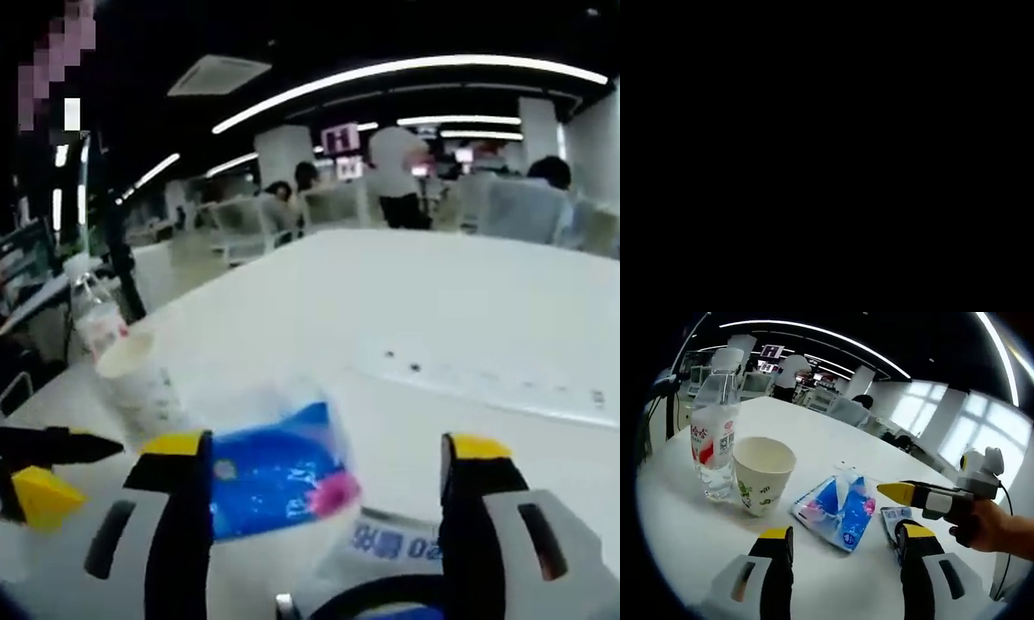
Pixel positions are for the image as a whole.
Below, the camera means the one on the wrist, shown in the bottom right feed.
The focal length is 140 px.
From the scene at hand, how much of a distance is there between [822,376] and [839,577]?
6251mm

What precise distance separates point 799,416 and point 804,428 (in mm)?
153

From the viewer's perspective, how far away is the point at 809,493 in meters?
0.210

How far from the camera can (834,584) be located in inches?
4.49

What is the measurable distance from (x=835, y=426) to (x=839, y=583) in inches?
26.49

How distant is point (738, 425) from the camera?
11.08 inches

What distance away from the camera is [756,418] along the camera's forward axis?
36.5 centimetres

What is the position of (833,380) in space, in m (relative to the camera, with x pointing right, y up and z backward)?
(-0.390, 3.850, -4.957)

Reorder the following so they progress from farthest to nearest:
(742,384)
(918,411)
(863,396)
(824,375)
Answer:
(824,375) > (918,411) > (863,396) > (742,384)

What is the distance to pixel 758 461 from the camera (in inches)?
5.78

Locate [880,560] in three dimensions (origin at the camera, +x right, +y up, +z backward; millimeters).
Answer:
(55, -134, -163)

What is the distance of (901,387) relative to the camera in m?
3.893

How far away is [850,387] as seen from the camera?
4712 mm

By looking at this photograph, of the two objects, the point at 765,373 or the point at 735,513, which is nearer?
the point at 735,513

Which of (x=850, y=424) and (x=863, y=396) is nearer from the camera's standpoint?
(x=850, y=424)

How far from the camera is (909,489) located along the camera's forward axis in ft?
0.444

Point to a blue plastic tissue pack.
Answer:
(837, 510)

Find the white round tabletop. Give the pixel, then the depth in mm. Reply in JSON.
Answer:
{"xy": [816, 449], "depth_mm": 362}

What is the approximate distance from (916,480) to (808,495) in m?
0.529
